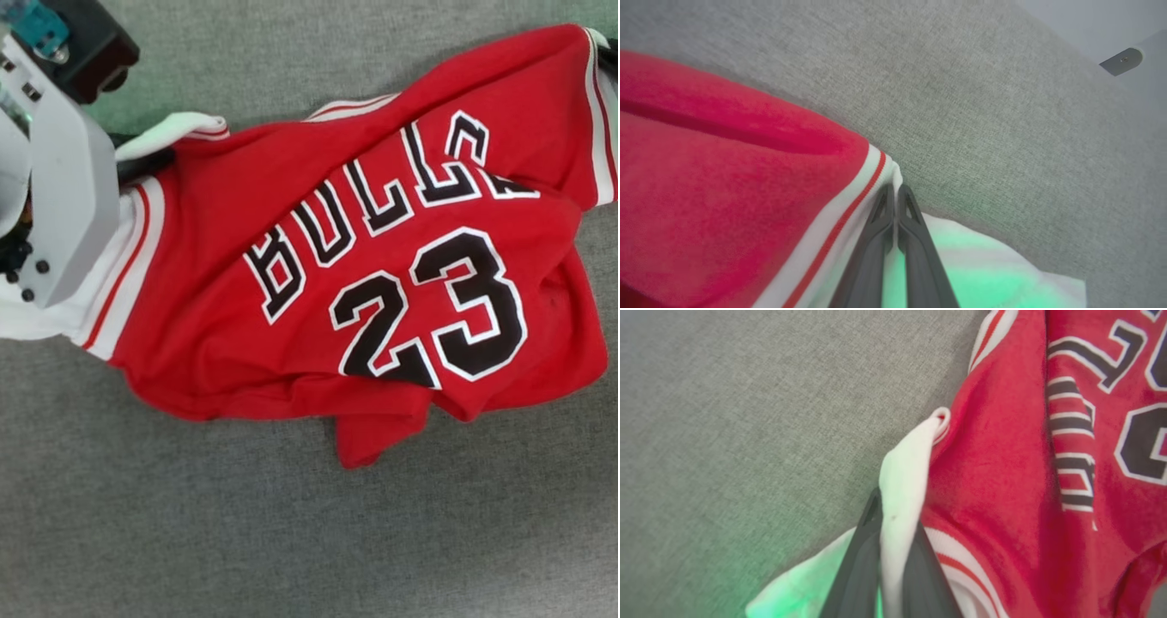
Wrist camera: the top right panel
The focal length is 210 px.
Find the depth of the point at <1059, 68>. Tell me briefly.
I'd say 14.1 centimeters.

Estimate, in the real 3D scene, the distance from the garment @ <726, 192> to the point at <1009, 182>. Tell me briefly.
approx 12.8 centimeters

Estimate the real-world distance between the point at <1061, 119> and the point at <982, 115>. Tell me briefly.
Roughly 5.8 centimeters.

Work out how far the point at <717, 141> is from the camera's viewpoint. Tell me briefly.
Its depth is about 7.9 centimeters.

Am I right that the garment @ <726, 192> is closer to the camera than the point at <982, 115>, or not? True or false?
True

